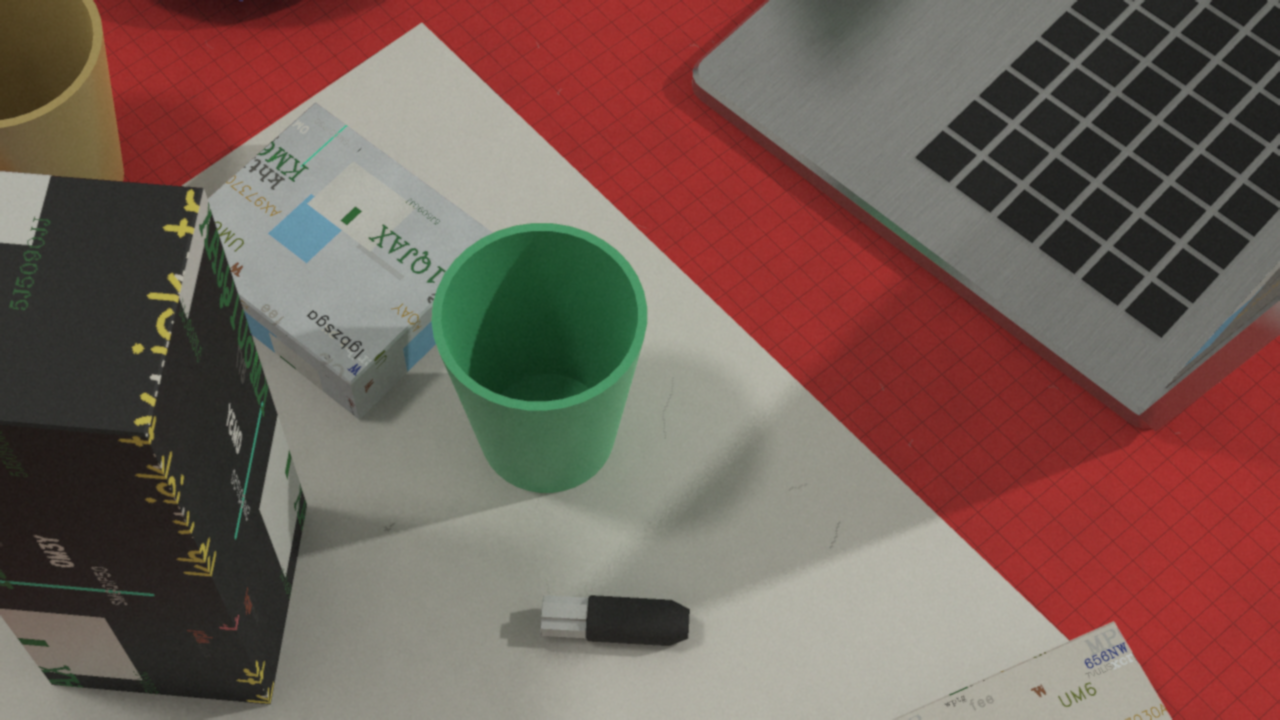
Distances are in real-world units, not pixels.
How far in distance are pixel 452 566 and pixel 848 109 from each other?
22.8 centimetres

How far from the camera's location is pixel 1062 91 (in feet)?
2.483

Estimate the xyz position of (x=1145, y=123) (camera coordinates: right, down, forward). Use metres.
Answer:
(0.188, -0.088, 0.750)

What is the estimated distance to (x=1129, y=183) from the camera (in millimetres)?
738

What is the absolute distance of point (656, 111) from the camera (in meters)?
0.766

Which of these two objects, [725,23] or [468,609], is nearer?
[468,609]

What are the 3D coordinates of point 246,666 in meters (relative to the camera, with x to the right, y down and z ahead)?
(-0.121, 0.094, 0.622)

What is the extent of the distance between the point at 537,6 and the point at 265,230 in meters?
0.154

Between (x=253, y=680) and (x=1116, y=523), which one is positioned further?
(x=1116, y=523)

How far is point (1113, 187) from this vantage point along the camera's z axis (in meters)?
0.737

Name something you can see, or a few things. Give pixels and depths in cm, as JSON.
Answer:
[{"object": "box", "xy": [338, 256], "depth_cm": 70.2}, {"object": "cup", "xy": [541, 347], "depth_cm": 69.5}]

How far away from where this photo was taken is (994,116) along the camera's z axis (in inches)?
29.58

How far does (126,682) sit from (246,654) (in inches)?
2.30

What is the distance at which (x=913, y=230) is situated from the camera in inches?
28.67

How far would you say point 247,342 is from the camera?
57.7cm

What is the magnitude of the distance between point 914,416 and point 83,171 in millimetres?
303

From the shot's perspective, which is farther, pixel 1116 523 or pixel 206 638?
pixel 1116 523

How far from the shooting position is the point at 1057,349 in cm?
70.7
